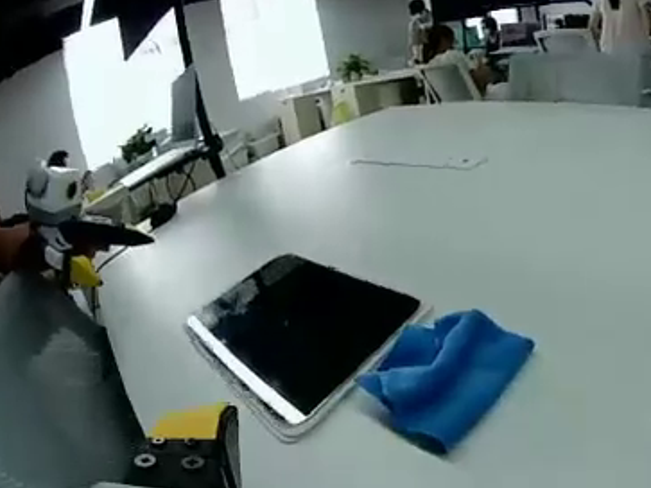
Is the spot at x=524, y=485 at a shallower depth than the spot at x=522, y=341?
Yes
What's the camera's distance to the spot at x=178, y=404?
Around 300 mm
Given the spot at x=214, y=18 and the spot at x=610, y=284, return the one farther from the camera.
The spot at x=214, y=18
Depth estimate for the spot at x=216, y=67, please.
Around 5010 mm
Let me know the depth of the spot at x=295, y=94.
Around 5374 mm
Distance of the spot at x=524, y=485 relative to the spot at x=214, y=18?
Around 6098 mm
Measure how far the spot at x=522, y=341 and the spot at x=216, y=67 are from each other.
Around 5763 mm
